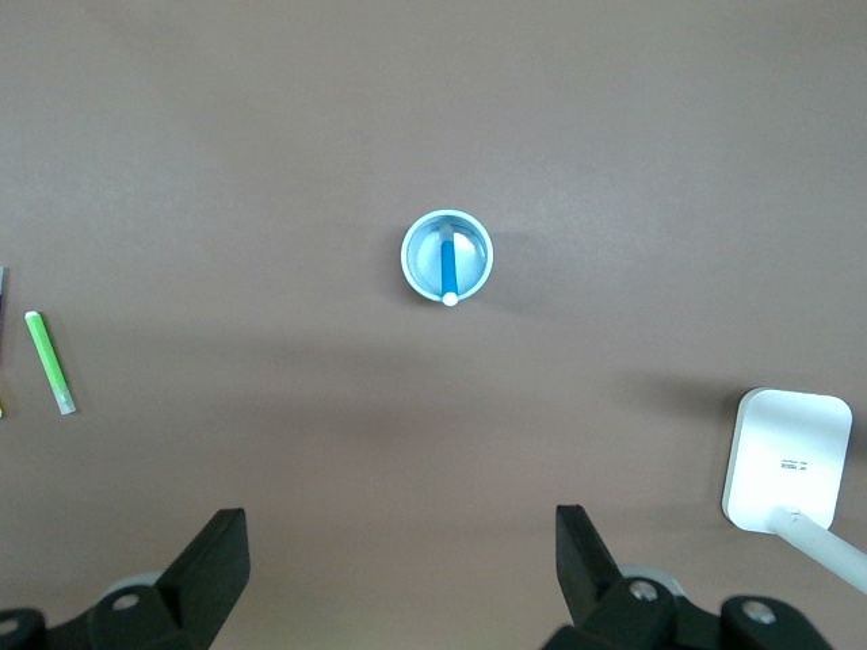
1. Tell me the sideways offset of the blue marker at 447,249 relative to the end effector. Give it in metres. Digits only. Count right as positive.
0.026
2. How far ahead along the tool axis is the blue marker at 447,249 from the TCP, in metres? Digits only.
0.395
